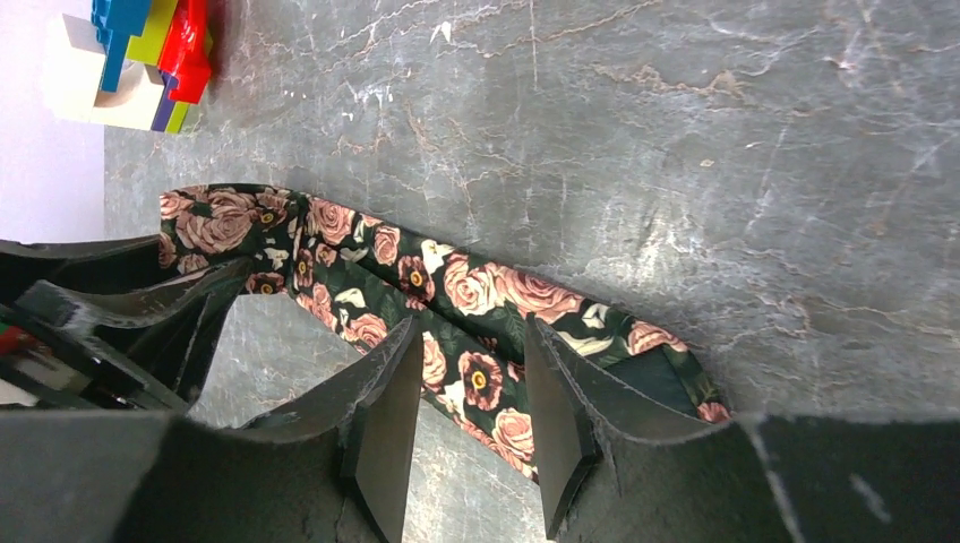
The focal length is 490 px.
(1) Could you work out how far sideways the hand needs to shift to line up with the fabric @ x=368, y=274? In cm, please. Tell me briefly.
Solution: 5.0cm to the left to line up with the fabric @ x=368, y=274.
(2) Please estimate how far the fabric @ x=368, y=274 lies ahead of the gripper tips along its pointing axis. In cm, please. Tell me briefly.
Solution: 6.5cm ahead.
